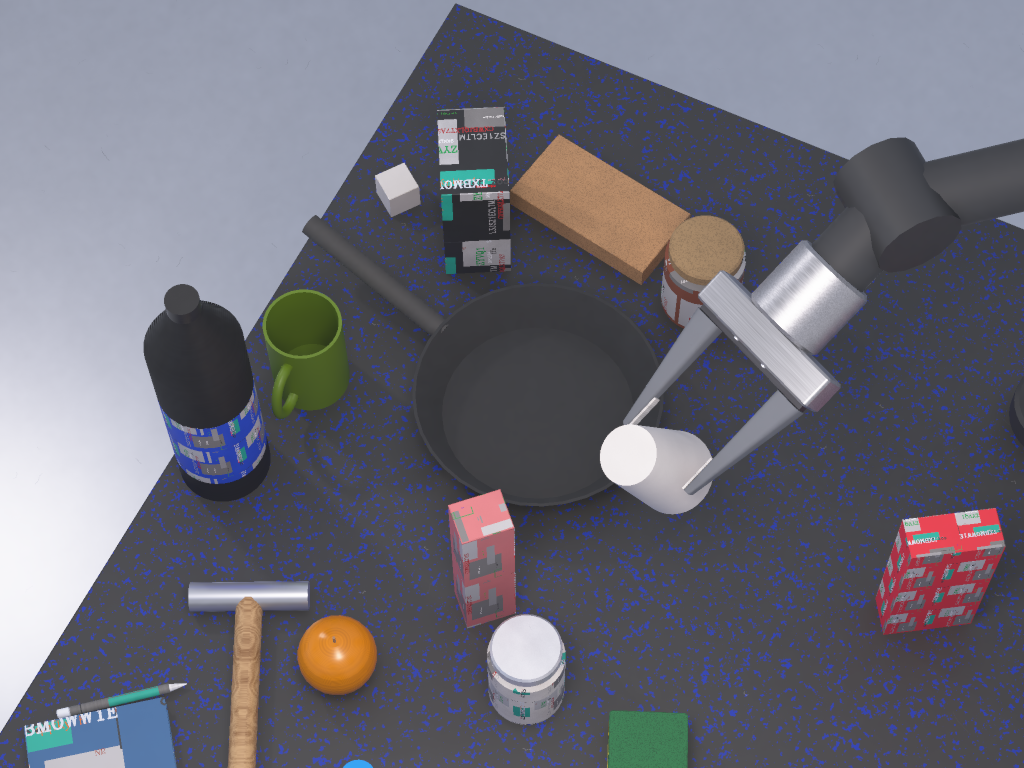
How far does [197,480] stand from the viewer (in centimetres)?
216.9

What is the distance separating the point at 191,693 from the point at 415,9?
4.755ft

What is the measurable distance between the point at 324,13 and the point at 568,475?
1292 millimetres

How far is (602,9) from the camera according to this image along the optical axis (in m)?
3.29

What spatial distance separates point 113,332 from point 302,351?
2.785 ft

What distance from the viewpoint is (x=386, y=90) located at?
127.27 inches

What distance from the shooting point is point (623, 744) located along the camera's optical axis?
2.04m

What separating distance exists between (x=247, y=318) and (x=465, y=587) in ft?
3.58

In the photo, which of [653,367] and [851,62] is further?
[851,62]

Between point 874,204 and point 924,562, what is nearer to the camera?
point 874,204

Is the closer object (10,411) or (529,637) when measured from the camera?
(529,637)

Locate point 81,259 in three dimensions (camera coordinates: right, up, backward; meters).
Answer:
(-0.580, 0.168, -3.108)

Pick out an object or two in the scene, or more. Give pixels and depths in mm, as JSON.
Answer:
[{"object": "jar", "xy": [526, 669], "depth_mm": 2003}, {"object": "box", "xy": [474, 189], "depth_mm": 2187}]

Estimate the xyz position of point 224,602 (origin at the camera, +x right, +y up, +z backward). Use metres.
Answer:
(-0.265, -0.201, -2.128)

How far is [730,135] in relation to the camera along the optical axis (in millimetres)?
2390

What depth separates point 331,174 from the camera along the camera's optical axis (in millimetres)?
3168

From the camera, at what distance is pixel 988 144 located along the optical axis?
3.18 meters

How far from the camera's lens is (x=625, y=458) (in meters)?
1.88
